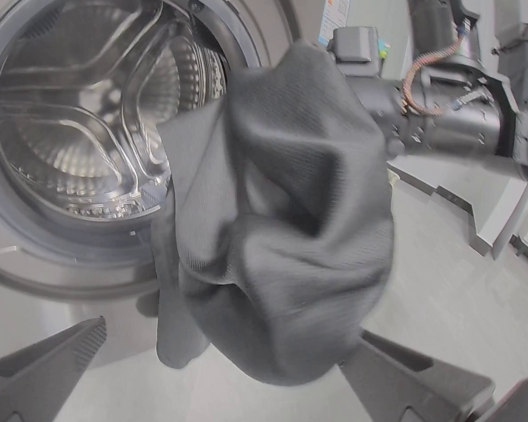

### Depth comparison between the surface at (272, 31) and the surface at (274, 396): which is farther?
the surface at (274, 396)

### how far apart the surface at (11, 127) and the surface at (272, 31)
492 mm

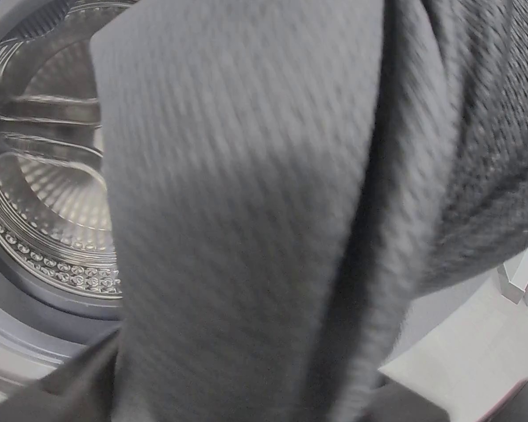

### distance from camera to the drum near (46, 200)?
288 mm

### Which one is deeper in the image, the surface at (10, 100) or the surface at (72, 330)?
the surface at (10, 100)

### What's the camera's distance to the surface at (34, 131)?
233 mm

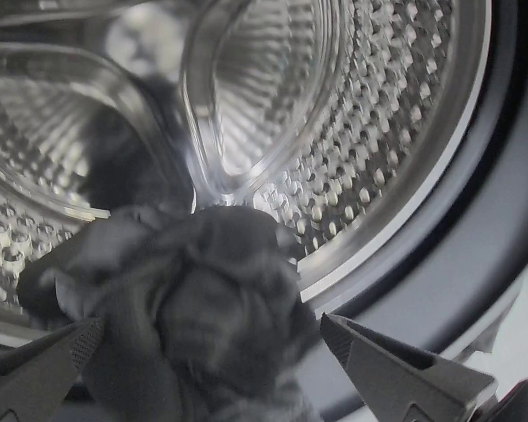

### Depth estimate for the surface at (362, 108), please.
265 mm

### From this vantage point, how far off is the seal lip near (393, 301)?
125 mm

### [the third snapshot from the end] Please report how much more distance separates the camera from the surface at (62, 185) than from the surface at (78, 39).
111 mm

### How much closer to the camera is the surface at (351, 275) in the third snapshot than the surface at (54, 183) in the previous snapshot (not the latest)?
144 mm

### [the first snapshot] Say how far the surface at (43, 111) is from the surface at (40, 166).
121 mm

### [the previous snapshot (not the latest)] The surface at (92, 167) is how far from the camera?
317 mm

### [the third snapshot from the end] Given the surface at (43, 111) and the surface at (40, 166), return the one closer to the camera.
the surface at (43, 111)

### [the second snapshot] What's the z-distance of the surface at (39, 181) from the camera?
270 mm

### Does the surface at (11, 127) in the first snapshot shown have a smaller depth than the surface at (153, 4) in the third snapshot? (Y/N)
N

